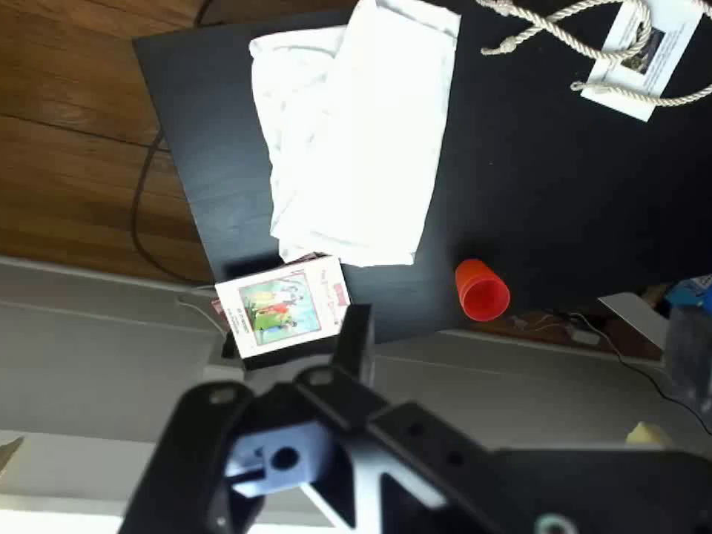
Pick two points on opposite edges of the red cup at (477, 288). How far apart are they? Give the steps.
True span: about 11.0 cm
Opposite edges: (459, 264), (498, 316)
Span in the image = sqrt((498 - 459)^2 + (316 - 264)^2) = 65 px
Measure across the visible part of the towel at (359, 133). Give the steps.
True span: about 26.4 cm
Opposite edges: (263, 133), (443, 133)
Span in the image = 443 - 263 = 180 px
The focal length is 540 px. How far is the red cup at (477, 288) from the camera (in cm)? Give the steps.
Depth = focal length * true span / span in the image = 540 * 11.0 / 65 = 91.4 cm
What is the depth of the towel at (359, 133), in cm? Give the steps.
Depth = focal length * true span / span in the image = 540 * 26.4 / 180 = 79.2 cm
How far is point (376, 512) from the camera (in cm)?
10.0
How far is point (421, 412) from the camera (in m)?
0.096
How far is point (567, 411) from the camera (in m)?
1.325
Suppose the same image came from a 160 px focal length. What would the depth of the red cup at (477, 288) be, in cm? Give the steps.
Depth = focal length * true span / span in the image = 160 * 11.0 / 65 = 27.1 cm
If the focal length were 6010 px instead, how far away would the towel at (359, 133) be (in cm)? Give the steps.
Depth = focal length * true span / span in the image = 6010 * 26.4 / 180 = 881.5 cm
